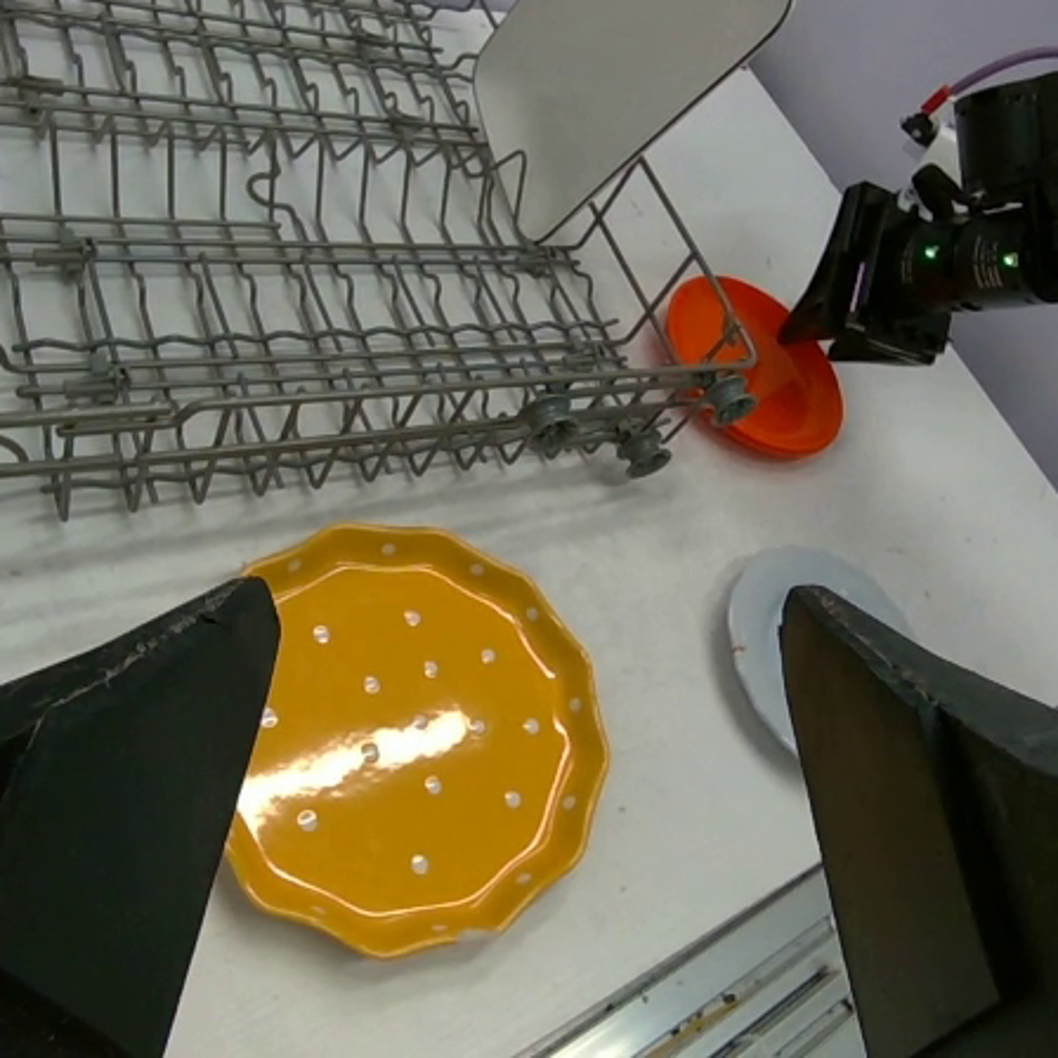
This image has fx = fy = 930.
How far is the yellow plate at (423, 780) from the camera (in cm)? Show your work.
True size ≈ 19.2 cm
Edge pixels: (404, 950), (440, 531)
Size in the image = √((440 - 404)² + (950 - 531)²) = 421 px
Distance from the camera = focal length · true size / size in the image = 930 · 19.2 / 421 = 42.4 cm
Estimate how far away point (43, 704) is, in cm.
9.1
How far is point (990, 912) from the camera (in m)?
0.077
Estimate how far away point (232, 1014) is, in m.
0.346
